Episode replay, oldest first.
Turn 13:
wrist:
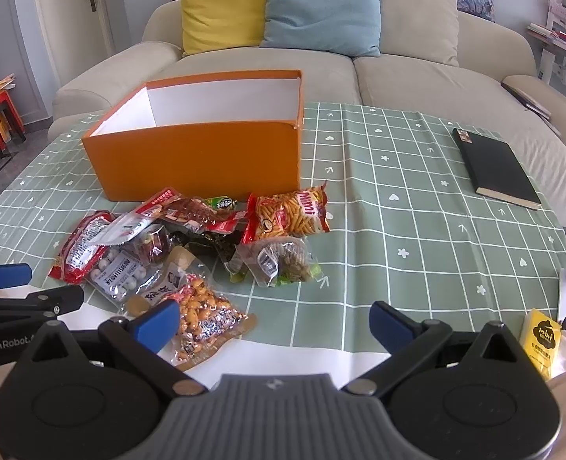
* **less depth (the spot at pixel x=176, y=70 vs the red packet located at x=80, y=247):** The red packet located at x=80, y=247
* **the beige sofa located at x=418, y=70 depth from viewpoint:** 78.0cm
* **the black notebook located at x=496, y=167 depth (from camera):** 42.5cm
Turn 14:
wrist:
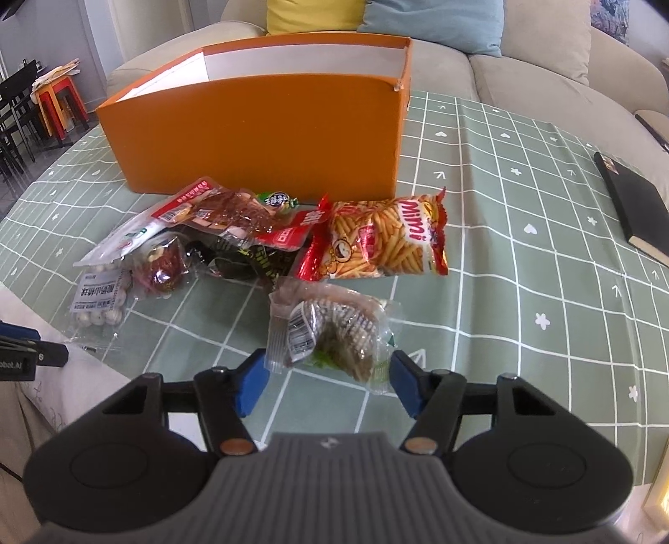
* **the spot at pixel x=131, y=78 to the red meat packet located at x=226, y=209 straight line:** 83.2cm
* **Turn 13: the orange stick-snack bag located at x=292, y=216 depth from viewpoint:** 31.5cm
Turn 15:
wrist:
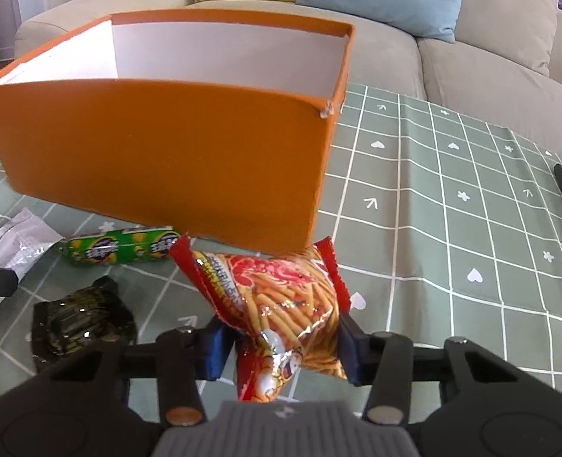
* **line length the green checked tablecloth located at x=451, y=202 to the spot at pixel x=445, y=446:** 28.7cm
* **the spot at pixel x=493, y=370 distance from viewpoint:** 6.8cm
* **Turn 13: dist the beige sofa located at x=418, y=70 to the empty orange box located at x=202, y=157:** 81.5cm
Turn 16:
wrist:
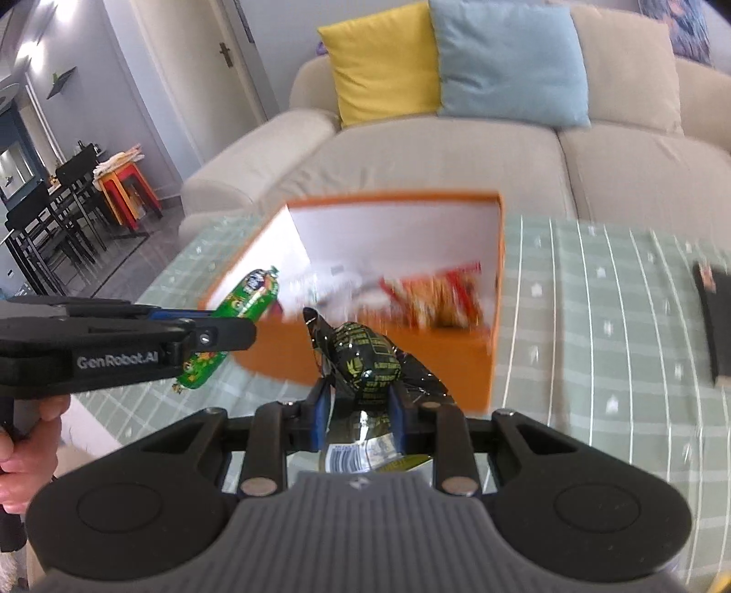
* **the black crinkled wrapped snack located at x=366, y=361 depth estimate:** 12.3cm
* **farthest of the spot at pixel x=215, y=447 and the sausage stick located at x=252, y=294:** The sausage stick located at x=252, y=294
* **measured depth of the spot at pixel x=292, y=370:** 35.7cm
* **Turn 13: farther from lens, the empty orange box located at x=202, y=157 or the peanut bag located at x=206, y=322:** The empty orange box
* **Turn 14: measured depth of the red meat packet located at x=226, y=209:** 21.3cm
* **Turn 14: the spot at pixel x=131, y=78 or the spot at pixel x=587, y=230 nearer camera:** The spot at pixel x=587, y=230
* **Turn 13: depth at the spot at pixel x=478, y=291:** 27.6cm
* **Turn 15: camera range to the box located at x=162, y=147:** 18.7cm
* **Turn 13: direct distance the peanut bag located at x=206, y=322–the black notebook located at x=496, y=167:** 53.1cm
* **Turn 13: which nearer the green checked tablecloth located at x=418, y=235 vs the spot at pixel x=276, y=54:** The green checked tablecloth located at x=418, y=235
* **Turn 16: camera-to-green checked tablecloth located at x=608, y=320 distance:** 32.5cm
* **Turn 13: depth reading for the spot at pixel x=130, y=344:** 7.1cm
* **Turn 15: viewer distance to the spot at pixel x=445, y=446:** 4.5cm
